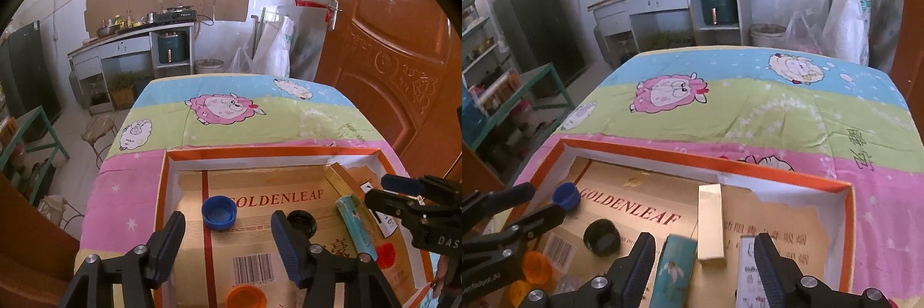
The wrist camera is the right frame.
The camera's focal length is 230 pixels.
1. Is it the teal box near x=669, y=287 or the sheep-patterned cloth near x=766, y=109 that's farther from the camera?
Seen from the camera, of the teal box near x=669, y=287 and the sheep-patterned cloth near x=766, y=109 the further one is the sheep-patterned cloth.
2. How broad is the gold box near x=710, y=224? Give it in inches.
Edge to edge, the gold box near x=710, y=224 spans 0.7 inches.
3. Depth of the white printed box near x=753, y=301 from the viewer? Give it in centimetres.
The distance between the lens and the white printed box near x=753, y=301 is 12.4 centimetres.
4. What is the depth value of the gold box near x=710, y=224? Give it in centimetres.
From the viewpoint of this photo, the gold box near x=710, y=224 is 15.6 centimetres away.
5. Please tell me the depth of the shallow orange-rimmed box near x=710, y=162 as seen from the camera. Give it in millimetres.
Seen from the camera, the shallow orange-rimmed box near x=710, y=162 lies at a depth of 178 millimetres.
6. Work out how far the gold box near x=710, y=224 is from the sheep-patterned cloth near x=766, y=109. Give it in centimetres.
The real-world distance between the gold box near x=710, y=224 and the sheep-patterned cloth near x=766, y=109 is approximately 16.1 centimetres.
